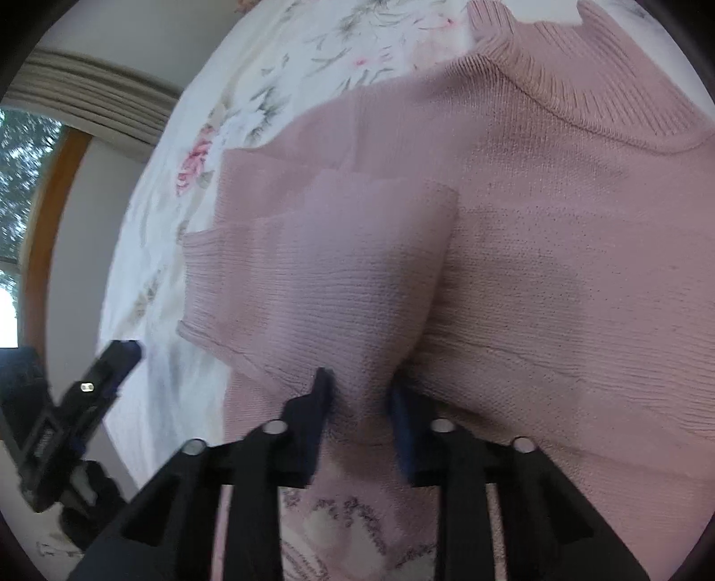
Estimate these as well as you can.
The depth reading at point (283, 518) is 13.4 centimeters.
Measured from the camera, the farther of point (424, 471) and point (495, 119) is point (495, 119).
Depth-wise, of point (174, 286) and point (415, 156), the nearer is point (415, 156).
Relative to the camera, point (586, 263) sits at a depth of 8.0 centimeters.
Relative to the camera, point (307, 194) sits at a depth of 15.4 centimeters.
